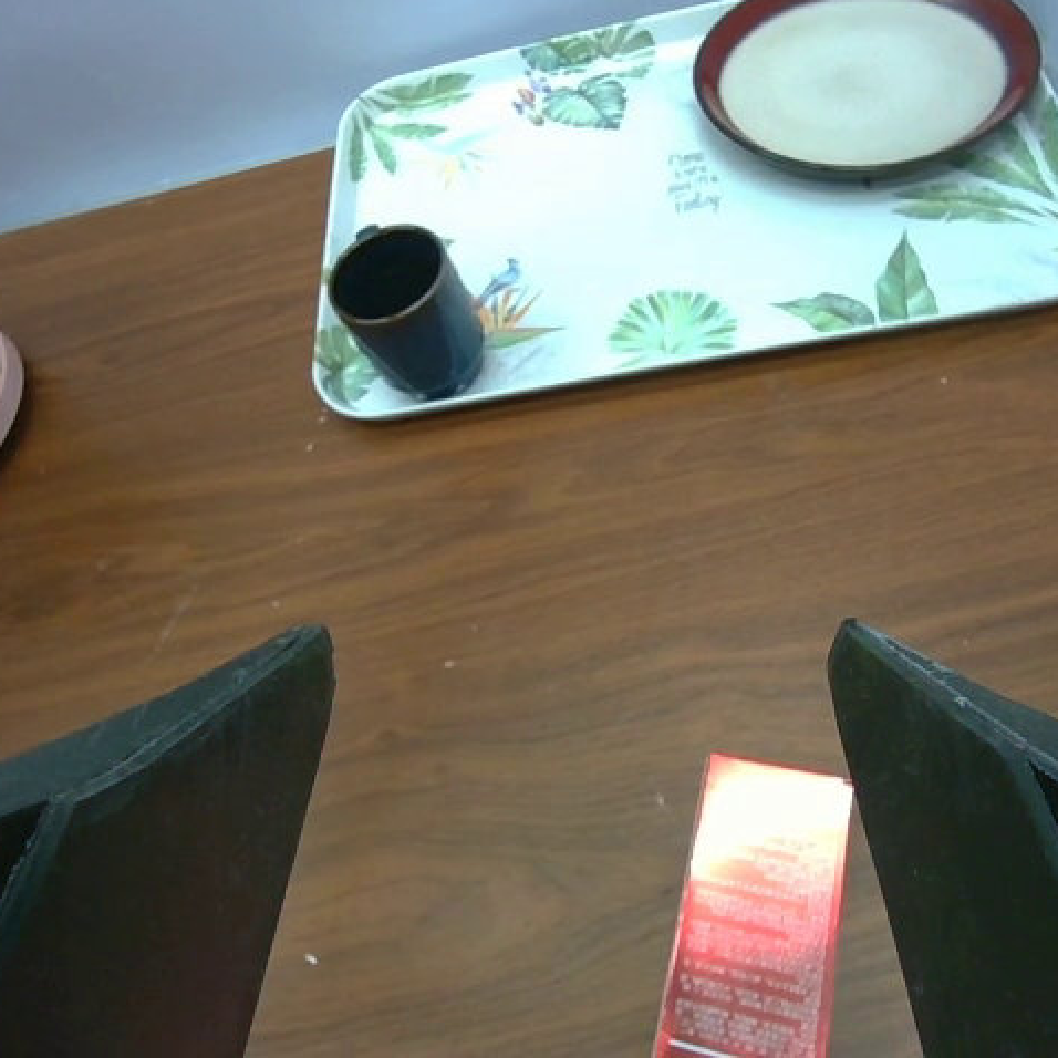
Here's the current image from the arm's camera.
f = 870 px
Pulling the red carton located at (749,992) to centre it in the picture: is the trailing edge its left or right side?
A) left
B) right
B
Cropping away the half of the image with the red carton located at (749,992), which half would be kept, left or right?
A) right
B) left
B
